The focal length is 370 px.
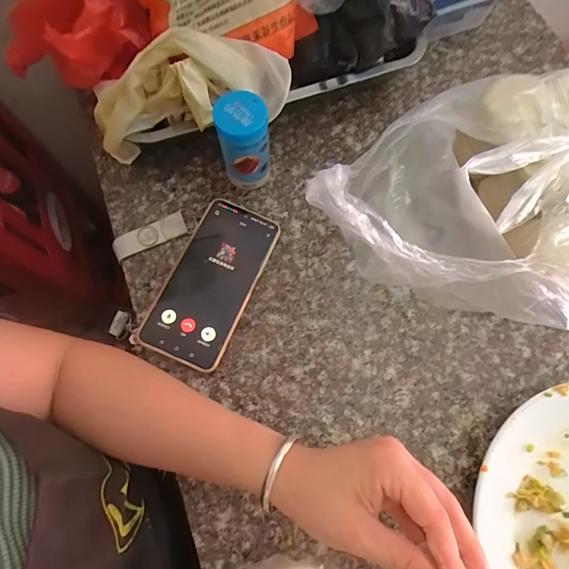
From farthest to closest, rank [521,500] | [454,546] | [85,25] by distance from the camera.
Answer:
[85,25] > [521,500] > [454,546]

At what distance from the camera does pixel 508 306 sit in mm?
247

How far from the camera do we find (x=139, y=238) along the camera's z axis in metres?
0.383

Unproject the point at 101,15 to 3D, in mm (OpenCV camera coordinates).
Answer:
(-167, -245, 334)

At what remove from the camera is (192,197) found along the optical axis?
1.333 ft

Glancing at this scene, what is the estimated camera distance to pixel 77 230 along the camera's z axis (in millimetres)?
680

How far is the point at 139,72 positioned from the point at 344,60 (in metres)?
0.196

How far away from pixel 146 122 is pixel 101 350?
0.772 feet

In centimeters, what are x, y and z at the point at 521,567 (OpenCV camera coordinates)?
(17.9, 21.4, 27.7)

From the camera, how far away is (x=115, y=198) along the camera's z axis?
0.402 meters

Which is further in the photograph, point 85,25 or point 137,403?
point 85,25

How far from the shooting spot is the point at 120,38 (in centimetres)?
35.6

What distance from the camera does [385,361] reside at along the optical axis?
13.60 inches

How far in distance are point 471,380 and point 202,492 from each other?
26.0cm

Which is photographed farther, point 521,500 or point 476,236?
point 521,500

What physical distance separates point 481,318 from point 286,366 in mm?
196

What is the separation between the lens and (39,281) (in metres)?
0.489

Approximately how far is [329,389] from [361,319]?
0.243 ft

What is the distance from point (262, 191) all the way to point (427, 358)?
243 millimetres

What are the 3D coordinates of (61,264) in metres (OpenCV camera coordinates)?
(-0.324, -0.028, 0.534)

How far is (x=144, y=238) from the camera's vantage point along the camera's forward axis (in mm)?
383

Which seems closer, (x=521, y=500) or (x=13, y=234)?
(x=521, y=500)

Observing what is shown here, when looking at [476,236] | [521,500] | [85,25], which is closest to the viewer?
[476,236]
